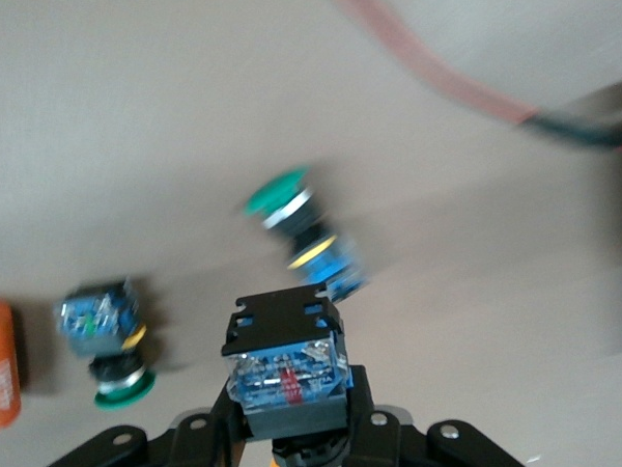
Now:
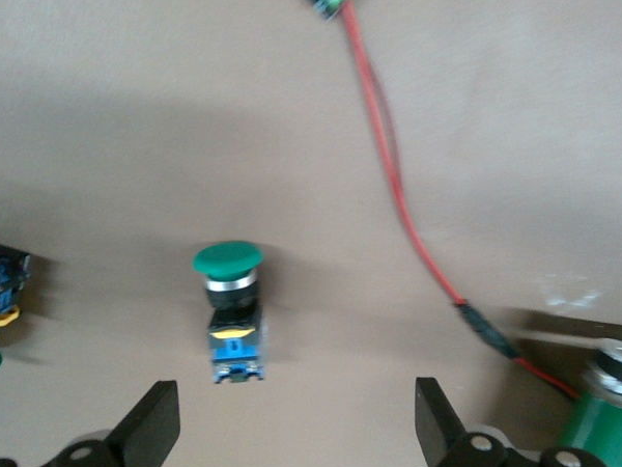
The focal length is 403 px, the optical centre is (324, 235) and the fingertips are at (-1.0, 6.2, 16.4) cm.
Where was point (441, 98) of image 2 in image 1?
out of view
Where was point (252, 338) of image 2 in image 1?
[338, 248]
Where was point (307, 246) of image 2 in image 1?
[344, 139]
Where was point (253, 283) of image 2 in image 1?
[312, 196]
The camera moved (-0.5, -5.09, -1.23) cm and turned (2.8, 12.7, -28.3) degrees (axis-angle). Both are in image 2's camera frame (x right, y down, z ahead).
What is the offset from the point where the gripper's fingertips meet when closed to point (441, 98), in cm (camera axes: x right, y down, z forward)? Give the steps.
In image 1: out of view, so can't triangulate
Depth by eye ≈ 22.7 cm
Right of the camera = (x - centre x) · depth / focal length = (441 - 324) · 22.7 / 403 = 6.6 cm
Down from the camera = (y - centre y) · depth / focal length = (98 - 235) · 22.7 / 403 = -7.7 cm
From the fingertips = (right, down, depth) - fingertips = (6.6, -7.7, 22.7) - (-1.0, 6.2, 16.4) = (7.6, -13.9, 6.3) cm
Is that point where the fingertips would close? no
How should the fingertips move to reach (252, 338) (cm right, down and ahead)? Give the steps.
In image 1: (338, 248)
Lens distortion: small
Without the rotation = (338, 248) rotated by (-2.8, -12.7, 28.3) degrees = (238, 251)
Parallax in y = 251 - 338 = -87 px
Pixels from centre = 251 - 235 = 16 px
Depth = (focal length · move down - pixels from centre · move ahead) / parallax = (403 · (-5.09) - 16 · (-1.23)) / (-87) = (-2051.27 - (-19.68)) / (-87) = -2031.59 / (-87) = 23.4 cm
Right of the camera = (x - centre x) · depth / focal length = (252 - 324) · 23.4 / 403 = -4.2 cm
Down from the camera = (y - centre y) · depth / focal length = (338 - 235) · 23.4 / 403 = 6.0 cm
From the fingertips = (right, down, depth) - fingertips = (-4.2, 6.0, 23.4) - (-1.0, 6.2, 16.4) = (-3.2, -0.2, 7.0) cm
Is that point where the fingertips would close? no
